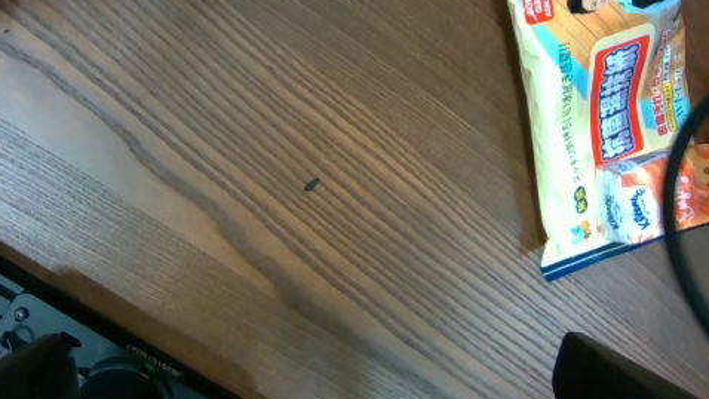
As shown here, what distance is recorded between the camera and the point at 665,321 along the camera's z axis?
0.42 metres

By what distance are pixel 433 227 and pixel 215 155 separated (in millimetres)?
167

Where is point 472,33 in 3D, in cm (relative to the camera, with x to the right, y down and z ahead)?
(8.1, -11.5, 33.7)

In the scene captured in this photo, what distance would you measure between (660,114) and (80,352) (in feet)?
1.44

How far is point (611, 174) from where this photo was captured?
341 millimetres

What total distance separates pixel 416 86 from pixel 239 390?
0.863 ft

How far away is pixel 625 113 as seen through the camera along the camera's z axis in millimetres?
345

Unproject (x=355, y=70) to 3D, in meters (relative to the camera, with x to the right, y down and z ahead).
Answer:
(0.000, -0.088, 0.329)

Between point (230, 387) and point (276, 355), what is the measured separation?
1.74 inches

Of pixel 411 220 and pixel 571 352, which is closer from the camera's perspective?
pixel 571 352

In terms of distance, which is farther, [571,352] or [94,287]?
[94,287]

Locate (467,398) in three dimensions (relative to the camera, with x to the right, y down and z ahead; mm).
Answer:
(91, 161, 402)

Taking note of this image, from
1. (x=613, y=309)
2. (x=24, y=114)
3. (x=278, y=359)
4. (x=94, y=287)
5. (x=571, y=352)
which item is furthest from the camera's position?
(x=613, y=309)

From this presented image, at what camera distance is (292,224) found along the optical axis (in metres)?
0.34

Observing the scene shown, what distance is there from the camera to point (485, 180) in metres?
0.36

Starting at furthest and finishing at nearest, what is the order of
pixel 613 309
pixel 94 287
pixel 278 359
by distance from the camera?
pixel 613 309
pixel 278 359
pixel 94 287

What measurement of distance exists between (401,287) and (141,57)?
24.6 cm

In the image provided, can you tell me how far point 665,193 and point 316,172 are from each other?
236 millimetres

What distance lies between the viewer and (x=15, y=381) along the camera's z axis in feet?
0.24

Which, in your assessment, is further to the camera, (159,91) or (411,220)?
(411,220)

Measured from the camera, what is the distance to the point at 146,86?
308mm

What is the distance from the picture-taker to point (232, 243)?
1.119ft

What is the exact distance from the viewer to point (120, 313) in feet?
1.11
